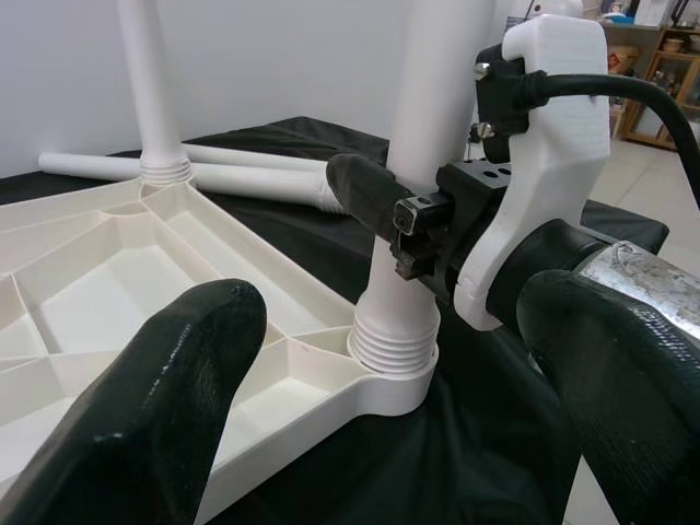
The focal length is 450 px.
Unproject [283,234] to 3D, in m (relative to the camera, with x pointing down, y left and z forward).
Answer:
(-0.024, 0.063, 0.397)

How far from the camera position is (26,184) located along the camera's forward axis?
16.54 inches

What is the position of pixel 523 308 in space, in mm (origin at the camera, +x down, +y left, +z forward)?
(12, -41, 108)

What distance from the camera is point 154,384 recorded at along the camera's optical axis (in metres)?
0.060

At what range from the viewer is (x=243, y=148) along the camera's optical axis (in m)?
0.600

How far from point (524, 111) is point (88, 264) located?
304mm

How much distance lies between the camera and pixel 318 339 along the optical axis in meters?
0.259

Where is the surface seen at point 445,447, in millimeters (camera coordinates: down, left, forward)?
(94, -46, 224)

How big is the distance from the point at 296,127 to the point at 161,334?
655 millimetres

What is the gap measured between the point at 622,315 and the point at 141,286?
0.309m

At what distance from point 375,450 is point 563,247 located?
0.452ft

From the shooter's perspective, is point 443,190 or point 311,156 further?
point 311,156

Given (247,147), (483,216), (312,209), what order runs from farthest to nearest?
(247,147) > (312,209) > (483,216)

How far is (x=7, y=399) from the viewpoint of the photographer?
211 mm

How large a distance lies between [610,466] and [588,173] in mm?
102

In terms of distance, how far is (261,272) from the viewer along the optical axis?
0.331 meters

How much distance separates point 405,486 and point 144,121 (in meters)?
0.367

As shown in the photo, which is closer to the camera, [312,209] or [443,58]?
[443,58]

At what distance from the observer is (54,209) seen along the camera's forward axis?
1.161ft

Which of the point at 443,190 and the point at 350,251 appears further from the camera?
the point at 350,251

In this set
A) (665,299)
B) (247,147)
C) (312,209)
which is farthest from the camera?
(247,147)

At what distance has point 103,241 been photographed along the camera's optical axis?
0.323m

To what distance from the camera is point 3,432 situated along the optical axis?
0.205 metres
